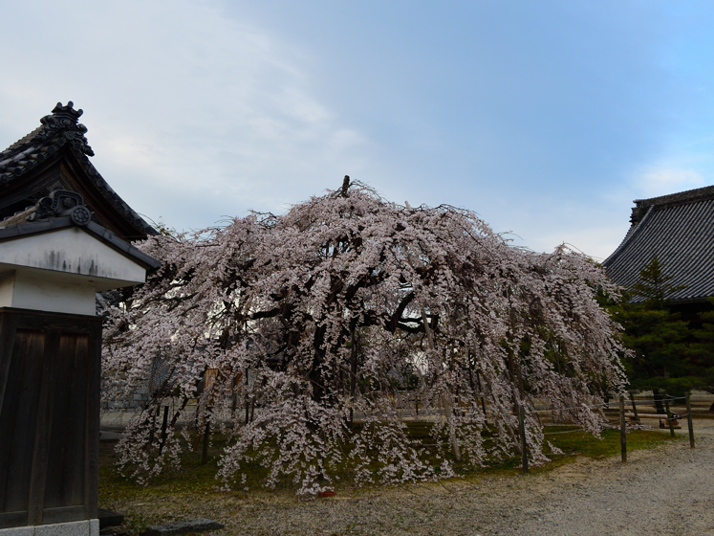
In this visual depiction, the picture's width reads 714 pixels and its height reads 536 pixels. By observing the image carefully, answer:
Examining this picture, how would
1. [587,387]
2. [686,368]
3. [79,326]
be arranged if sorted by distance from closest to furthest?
[79,326], [587,387], [686,368]

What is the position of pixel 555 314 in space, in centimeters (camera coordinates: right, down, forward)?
(308, 72, 873)

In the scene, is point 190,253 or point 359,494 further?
point 190,253

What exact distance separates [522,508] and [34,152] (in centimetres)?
864

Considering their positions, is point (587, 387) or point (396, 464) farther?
point (587, 387)

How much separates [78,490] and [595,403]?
28.2 ft

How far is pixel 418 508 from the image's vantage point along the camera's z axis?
643 cm

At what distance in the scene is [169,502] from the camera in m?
6.78

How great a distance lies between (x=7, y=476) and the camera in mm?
3570

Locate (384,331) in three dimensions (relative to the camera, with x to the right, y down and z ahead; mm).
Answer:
(440, 1012, 8918)

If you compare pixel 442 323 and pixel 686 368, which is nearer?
pixel 442 323

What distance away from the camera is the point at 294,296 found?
8049 millimetres

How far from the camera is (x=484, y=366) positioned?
792 centimetres

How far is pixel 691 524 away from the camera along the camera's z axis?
5730 mm

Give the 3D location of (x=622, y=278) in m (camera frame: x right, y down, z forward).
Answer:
(11.21, 0.44, 23.83)

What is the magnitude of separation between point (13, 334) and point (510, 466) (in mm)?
7652

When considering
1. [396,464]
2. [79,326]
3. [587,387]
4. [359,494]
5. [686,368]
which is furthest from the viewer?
[686,368]

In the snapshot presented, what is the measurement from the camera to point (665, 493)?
7.08 meters

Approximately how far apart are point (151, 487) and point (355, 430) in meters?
4.40

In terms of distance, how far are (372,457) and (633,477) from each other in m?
4.03

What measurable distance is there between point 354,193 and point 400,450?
3976 mm

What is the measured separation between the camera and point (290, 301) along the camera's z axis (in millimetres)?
8225

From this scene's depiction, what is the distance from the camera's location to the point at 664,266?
22.6 meters
